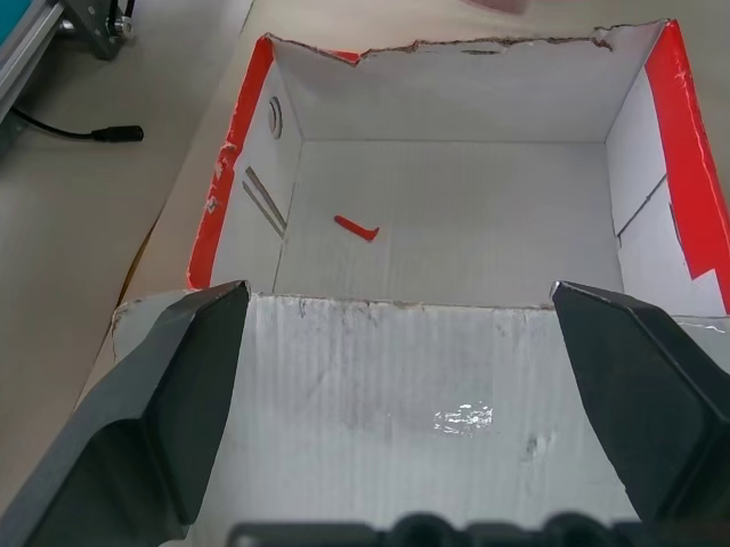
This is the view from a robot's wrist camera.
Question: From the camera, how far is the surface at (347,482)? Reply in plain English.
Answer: 16.9 cm or so.

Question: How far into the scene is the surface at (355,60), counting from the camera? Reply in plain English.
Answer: Close to 23.8 cm.

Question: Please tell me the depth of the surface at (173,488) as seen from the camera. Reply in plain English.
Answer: Maybe 6.8 cm.

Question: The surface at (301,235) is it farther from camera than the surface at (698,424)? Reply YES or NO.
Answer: YES

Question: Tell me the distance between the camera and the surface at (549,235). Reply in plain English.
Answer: Its depth is about 25.7 cm.

